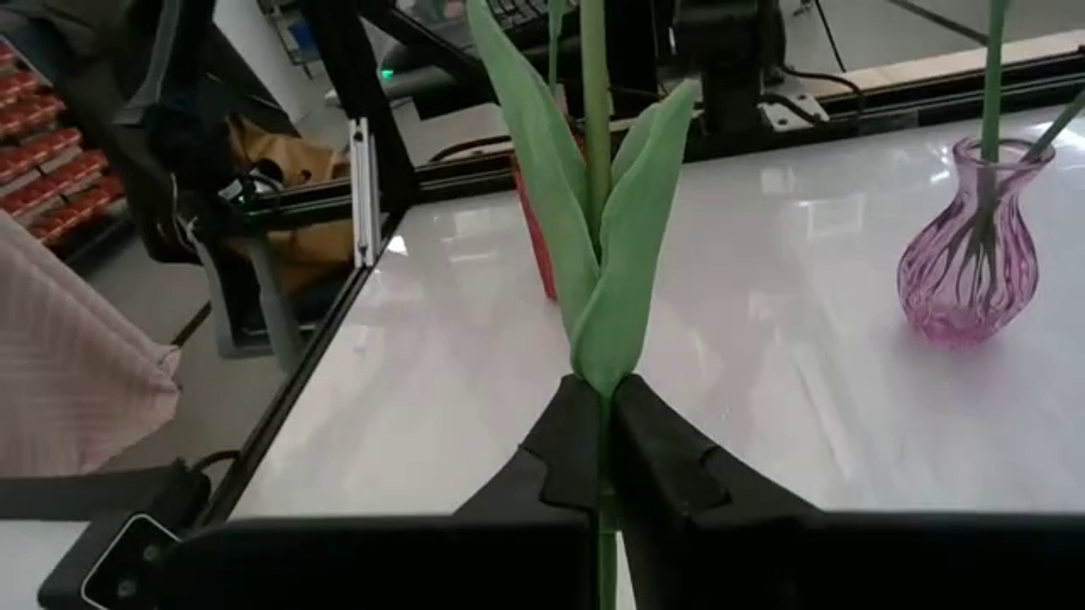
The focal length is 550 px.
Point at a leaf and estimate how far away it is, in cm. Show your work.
Pixel: (612, 324)
Endpoints: (601, 232), (661, 246)
Size in the image = sqrt((661 - 601)^2 + (246 - 232)^2) = 62 px
Actual size ≈ 1.2 cm
Depth = focal length * actual size / size in the image = 550 * 1.2 / 62 = 10.6 cm
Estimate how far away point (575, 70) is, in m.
0.794
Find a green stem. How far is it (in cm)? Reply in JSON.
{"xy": [597, 75], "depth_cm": 10.6}
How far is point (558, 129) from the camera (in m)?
0.105
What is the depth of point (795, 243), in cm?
41.8
